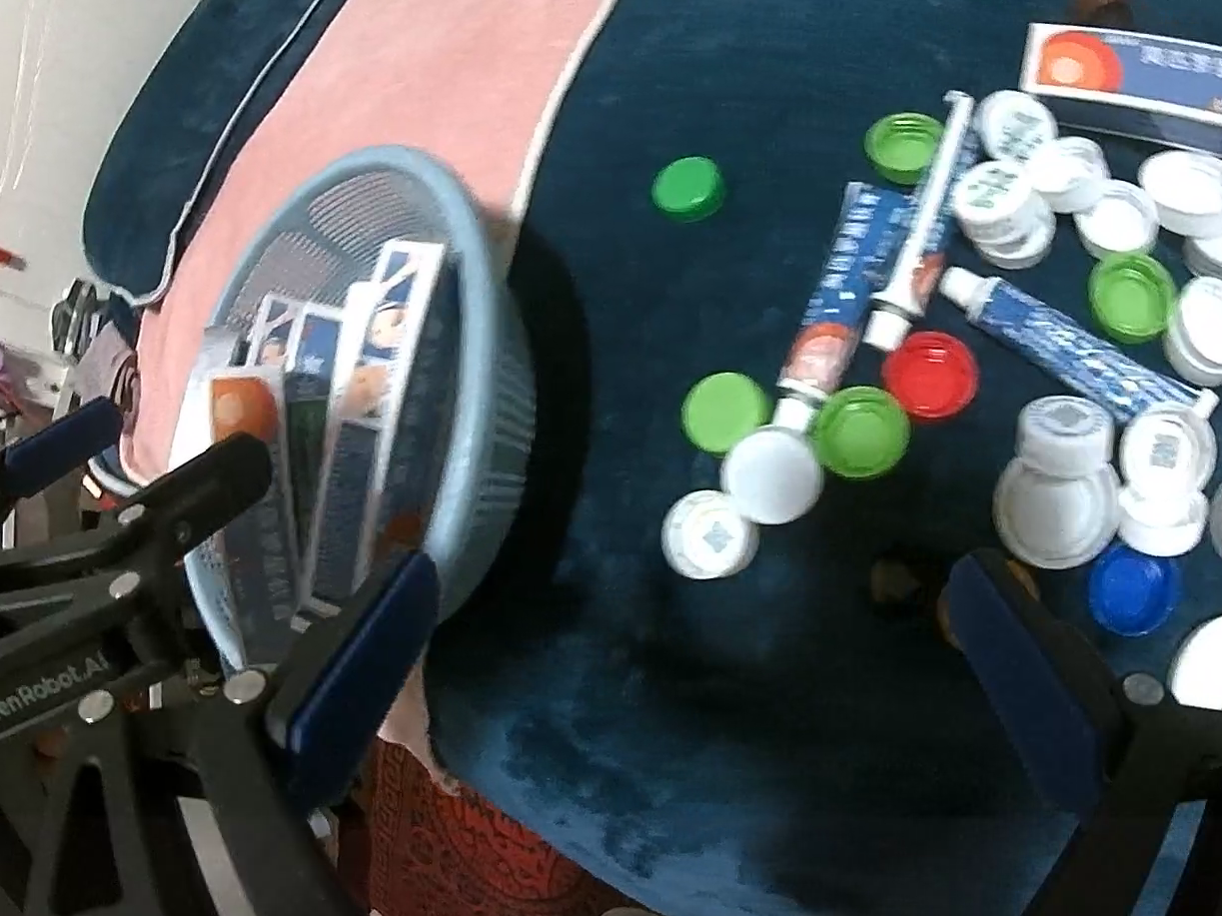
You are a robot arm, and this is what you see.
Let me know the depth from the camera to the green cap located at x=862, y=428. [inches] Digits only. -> 7.6
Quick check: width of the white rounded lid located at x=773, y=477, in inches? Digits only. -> 1.2
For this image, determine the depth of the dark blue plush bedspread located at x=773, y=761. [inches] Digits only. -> 7.1
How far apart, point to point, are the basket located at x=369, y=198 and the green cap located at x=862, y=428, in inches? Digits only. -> 10.0
